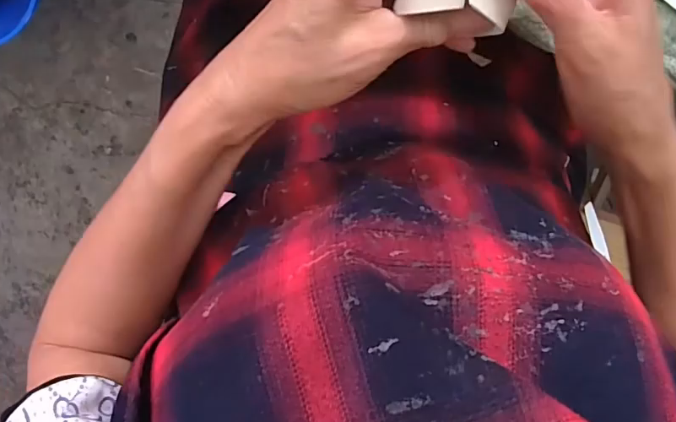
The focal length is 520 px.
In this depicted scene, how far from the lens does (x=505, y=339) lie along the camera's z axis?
178mm

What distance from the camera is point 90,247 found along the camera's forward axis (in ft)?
0.845

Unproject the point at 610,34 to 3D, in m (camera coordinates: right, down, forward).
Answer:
(0.111, -0.072, 0.183)

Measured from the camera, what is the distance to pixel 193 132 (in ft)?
0.735

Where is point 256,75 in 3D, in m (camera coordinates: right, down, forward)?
(-0.034, -0.056, 0.209)

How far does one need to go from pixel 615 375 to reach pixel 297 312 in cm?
12.1

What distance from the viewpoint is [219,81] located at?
21.4 centimetres

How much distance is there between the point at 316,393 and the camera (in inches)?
6.52

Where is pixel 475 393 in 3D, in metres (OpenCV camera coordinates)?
(0.041, 0.056, 0.148)

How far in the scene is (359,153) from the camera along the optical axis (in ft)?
0.980

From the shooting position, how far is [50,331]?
10.66 inches

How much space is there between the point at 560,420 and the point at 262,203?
0.202 metres

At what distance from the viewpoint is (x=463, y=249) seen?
0.201m

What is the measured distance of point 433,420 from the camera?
152mm
